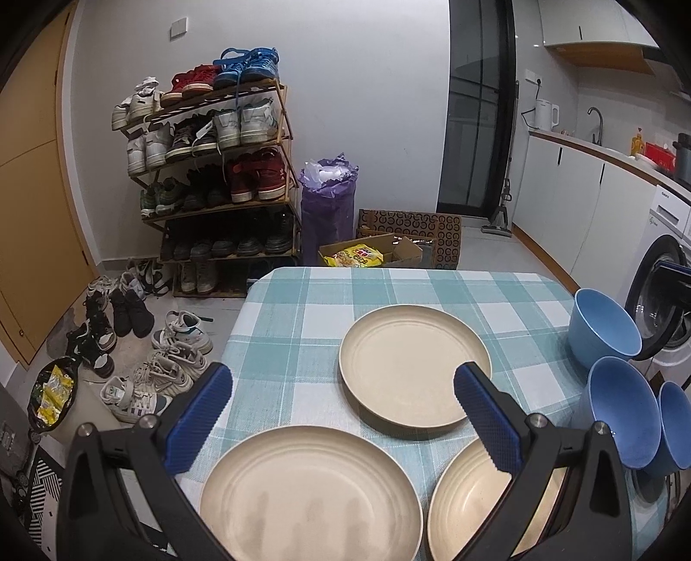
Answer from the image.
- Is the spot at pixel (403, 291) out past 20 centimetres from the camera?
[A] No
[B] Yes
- B
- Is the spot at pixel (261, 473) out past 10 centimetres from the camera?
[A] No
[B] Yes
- B
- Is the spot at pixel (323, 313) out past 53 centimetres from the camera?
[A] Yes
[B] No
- B
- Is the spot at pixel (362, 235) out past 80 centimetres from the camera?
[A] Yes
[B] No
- A
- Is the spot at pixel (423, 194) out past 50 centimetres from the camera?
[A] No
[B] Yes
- B
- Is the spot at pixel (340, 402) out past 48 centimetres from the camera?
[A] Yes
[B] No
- B
